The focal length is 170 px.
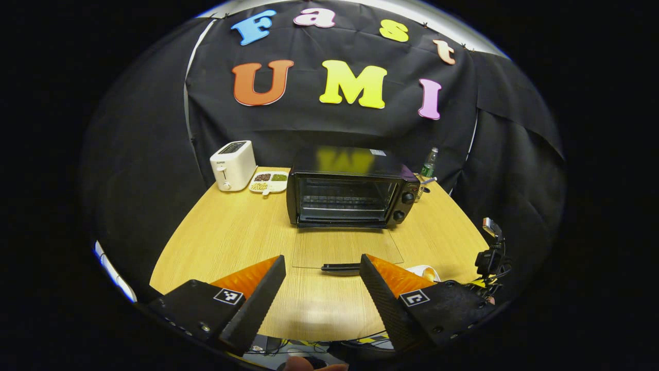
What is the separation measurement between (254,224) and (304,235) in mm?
151

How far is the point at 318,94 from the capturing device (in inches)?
25.01

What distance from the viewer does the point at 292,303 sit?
25.2 cm

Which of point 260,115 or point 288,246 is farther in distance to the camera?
point 260,115

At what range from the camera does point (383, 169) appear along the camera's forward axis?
1.286ft

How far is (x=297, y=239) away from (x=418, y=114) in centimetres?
84.0

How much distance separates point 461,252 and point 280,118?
943 mm

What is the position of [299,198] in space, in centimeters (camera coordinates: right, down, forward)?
(-7.0, 2.4, 39.1)

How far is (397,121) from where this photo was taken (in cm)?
69.7

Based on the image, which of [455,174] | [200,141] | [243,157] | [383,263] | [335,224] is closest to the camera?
[383,263]

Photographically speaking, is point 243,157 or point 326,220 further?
point 243,157

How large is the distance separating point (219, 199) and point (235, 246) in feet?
0.809

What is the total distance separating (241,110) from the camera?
0.616m

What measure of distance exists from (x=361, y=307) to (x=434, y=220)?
0.422 metres

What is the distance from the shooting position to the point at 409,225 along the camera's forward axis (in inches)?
18.67

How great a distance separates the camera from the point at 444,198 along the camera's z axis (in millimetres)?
622

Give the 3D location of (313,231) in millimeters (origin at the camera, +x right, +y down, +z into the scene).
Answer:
(-41, 130, 443)

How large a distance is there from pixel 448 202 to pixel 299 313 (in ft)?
2.368

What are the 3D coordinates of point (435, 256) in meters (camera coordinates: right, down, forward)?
(0.307, 0.217, 0.363)

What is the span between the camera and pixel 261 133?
0.696m

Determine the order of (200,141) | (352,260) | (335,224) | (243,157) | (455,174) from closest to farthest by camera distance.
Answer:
(352,260)
(335,224)
(243,157)
(200,141)
(455,174)

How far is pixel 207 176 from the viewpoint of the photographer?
74.7cm

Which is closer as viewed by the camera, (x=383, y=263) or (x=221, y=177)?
(x=383, y=263)
